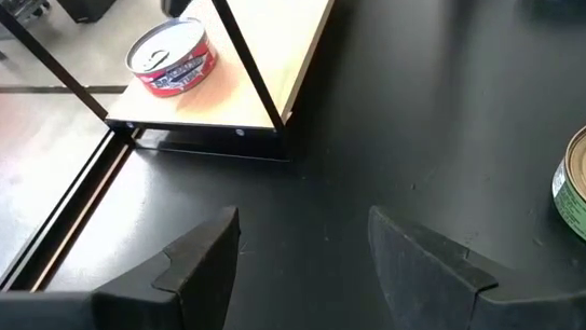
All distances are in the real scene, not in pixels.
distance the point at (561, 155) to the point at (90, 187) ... 41.1 centimeters
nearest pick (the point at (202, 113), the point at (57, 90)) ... the point at (202, 113)
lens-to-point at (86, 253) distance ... 31.2 centimeters
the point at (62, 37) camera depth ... 285.8 centimeters
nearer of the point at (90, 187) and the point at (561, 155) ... the point at (561, 155)
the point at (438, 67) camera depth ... 32.3 centimeters
